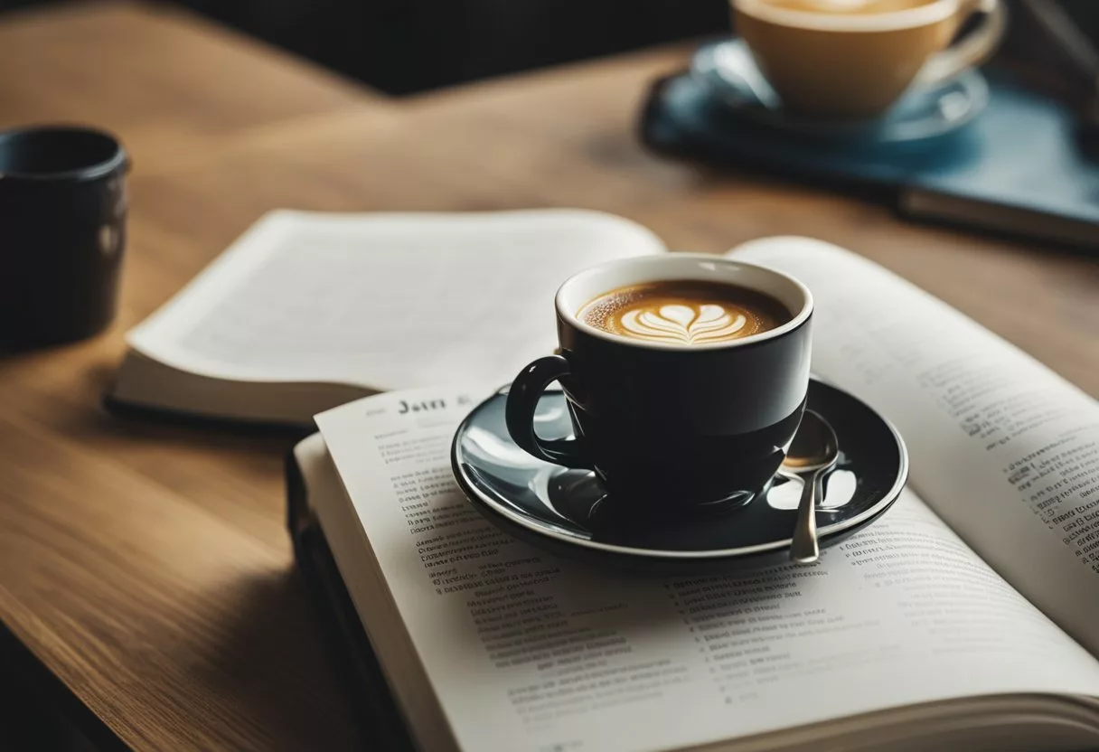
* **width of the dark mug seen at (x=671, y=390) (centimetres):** 7.8
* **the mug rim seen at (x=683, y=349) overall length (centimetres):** 8.0
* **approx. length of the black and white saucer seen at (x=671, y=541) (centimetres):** 13.6
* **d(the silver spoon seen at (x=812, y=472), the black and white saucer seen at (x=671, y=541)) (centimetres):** 6.5
